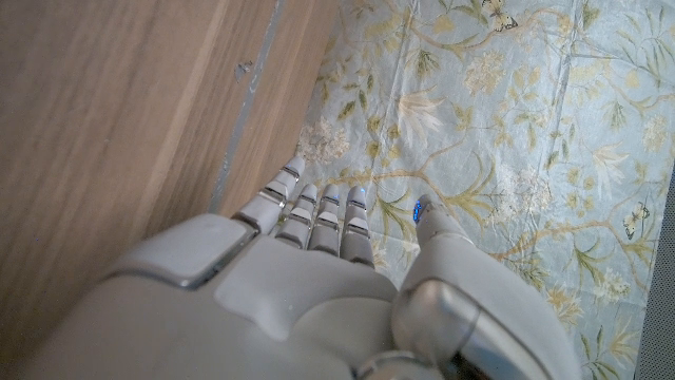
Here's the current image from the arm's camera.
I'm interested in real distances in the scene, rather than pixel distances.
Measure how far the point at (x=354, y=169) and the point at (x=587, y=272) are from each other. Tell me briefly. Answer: Roughly 539 millimetres.
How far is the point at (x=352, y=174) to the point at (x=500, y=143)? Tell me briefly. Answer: Roughly 304 millimetres.
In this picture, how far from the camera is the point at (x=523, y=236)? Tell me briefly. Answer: About 482 millimetres.
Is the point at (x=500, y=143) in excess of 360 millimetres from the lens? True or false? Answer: true
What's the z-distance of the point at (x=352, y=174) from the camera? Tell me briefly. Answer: Looks like 486 millimetres.
